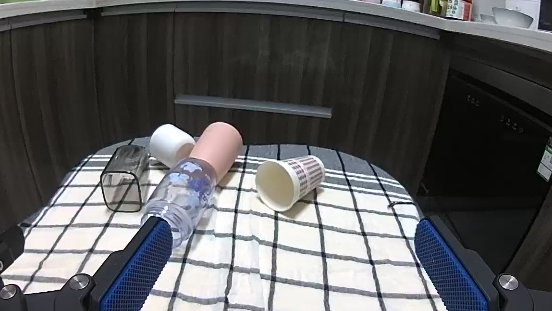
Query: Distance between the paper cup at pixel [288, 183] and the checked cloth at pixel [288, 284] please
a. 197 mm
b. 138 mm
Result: b.
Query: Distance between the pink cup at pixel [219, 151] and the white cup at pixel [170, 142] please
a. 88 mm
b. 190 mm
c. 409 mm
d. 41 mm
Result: a.
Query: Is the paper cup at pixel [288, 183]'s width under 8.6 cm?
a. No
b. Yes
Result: b.
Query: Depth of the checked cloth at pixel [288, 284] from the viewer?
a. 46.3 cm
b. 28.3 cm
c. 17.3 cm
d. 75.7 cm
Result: b.
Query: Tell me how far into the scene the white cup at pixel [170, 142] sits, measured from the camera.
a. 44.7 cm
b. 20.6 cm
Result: a.
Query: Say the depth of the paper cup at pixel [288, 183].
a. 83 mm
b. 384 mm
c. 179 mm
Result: b.
